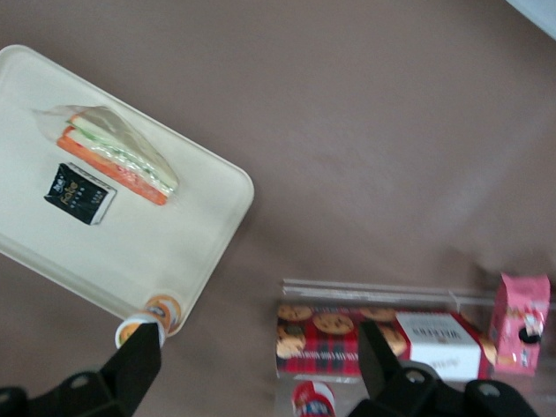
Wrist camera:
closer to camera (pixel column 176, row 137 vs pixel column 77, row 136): pixel column 77, row 136
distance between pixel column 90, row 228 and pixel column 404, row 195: 434 mm
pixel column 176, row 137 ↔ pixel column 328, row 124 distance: 203 mm
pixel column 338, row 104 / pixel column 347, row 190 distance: 114 mm
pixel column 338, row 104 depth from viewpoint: 442 mm
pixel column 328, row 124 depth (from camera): 445 mm
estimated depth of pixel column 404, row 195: 451 mm
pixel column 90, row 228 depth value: 475 mm
